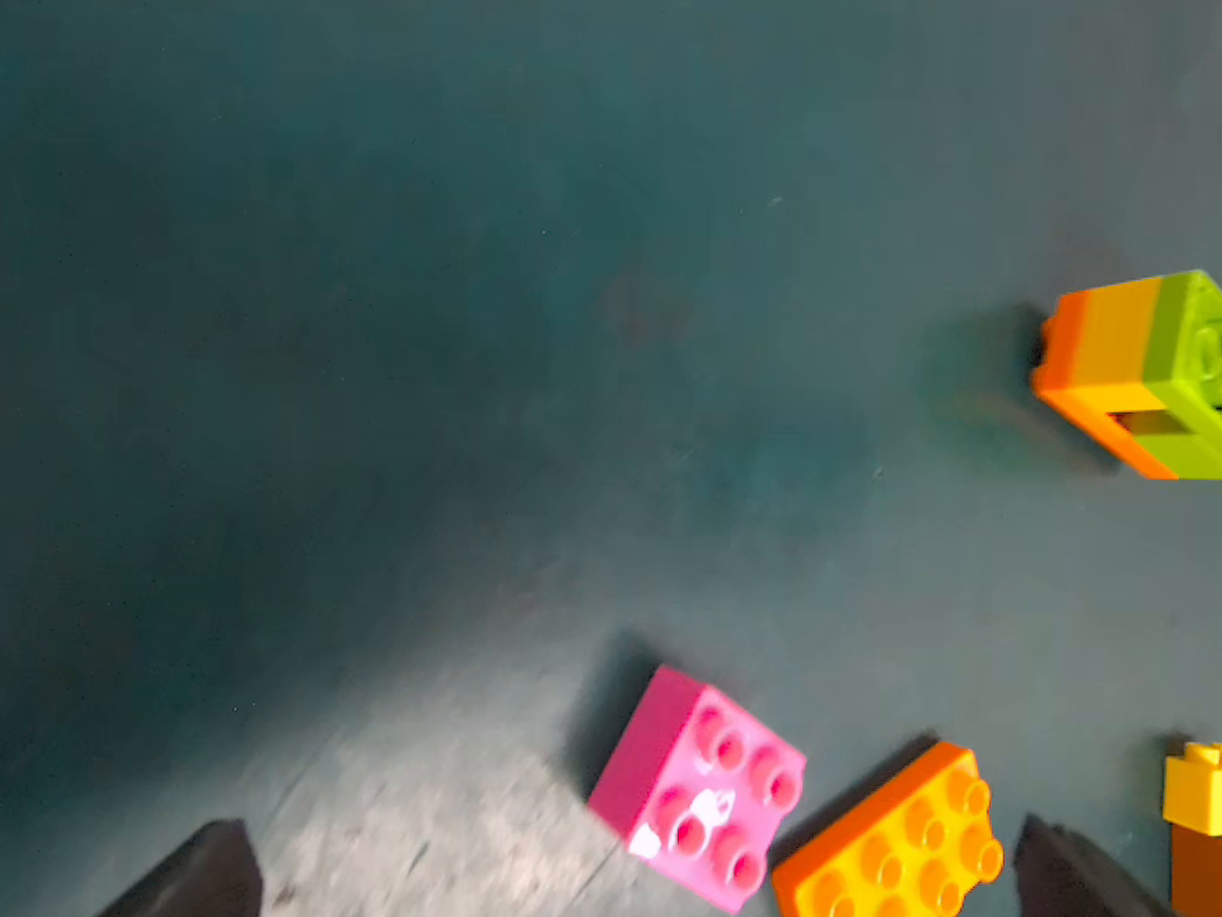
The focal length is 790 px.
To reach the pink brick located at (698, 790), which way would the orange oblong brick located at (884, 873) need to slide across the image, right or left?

left

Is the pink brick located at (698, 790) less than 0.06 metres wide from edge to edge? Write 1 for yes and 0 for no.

1

